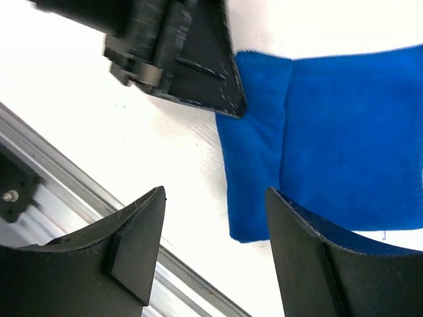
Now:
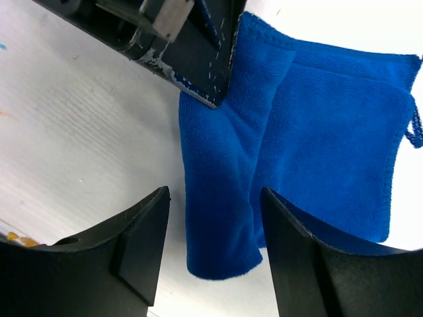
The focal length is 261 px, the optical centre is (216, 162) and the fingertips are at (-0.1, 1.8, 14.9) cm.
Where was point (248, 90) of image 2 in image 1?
[259, 102]
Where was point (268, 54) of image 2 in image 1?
[265, 75]
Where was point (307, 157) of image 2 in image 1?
[329, 148]
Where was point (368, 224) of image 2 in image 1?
[403, 207]
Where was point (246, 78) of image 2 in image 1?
[255, 94]
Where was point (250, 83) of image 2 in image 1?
[259, 97]
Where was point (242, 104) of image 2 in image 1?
[259, 113]
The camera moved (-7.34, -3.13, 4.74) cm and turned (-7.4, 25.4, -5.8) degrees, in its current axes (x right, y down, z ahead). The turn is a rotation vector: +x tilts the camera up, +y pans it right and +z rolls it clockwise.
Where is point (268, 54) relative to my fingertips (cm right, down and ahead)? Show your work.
Match in image 1: (265, 75)
Lens distortion: small
With the camera's turn undone = (265, 75) rotated by (7.4, -25.4, 5.8) degrees = (158, 34)
Shift in x = 158 - 268 = -110 px
Pixels from centre = 158 - 216 = -58 px
Depth = (focal length × move right - pixels from centre × move ahead) / shift = (261 × (-7.34) - (-58) × 4.74) / (-110) = (-1915.74 - (-274.92)) / (-110) = -1640.82 / (-110) = 14.9 cm
Right of the camera = (x - centre x) × depth / focal length = (268 - 216) × 14.9 / 261 = 3.0 cm
Down from the camera = (y - centre y) × depth / focal length = (54 - 162) × 14.9 / 261 = -6.2 cm
From the fingertips = (right, down, depth) - fingertips = (3.0, -6.2, 14.9) - (-0.1, 1.8, 14.9) = (3.1, -8.0, 0.0) cm
Between the fingers? no
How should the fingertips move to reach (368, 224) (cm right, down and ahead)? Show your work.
Match in image 1: (403, 207)
Lens distortion: small
With the camera's turn undone = (403, 207) rotated by (7.4, -25.4, 5.8) degrees = (259, 178)
Shift in x = 259 - 368 = -109 px
Pixels from centre = 259 - 216 = 43 px
Depth = (focal length × move right - pixels from centre × move ahead) / shift = (261 × (-7.34) - 43 × 4.74) / (-109) = (-1915.74 - 203.82) / (-109) = -2119.56 / (-109) = 19.4 cm
Right of the camera = (x - centre x) × depth / focal length = (368 - 216) × 19.4 / 261 = 11.3 cm
Down from the camera = (y - centre y) × depth / focal length = (224 - 162) × 19.4 / 261 = 4.6 cm
From the fingertips = (right, down, depth) - fingertips = (11.3, 4.6, 19.4) - (-0.1, 1.8, 14.9) = (11.4, 2.8, 4.5) cm
Between the fingers? no
